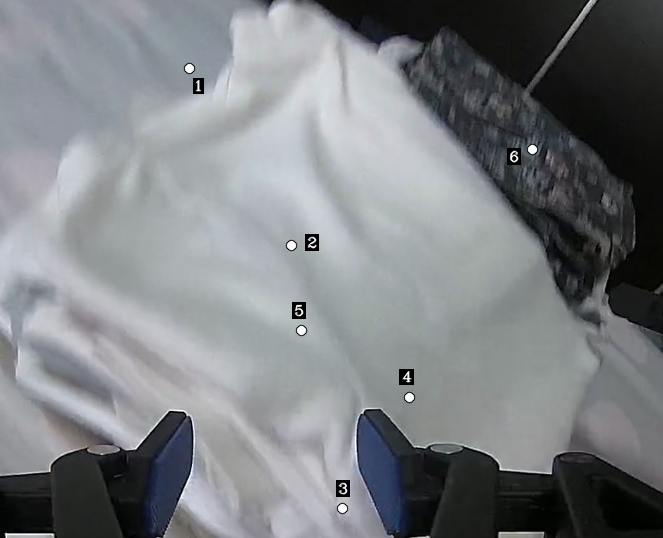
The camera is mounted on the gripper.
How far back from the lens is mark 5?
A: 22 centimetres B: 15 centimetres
A
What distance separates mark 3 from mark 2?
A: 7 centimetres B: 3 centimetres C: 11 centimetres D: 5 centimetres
C
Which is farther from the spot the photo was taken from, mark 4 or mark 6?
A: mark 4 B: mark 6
B
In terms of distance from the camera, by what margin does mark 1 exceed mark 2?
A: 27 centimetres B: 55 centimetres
A
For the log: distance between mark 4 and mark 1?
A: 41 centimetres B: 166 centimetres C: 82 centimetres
A
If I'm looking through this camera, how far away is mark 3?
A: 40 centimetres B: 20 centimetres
B
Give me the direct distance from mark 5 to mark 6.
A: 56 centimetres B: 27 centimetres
B
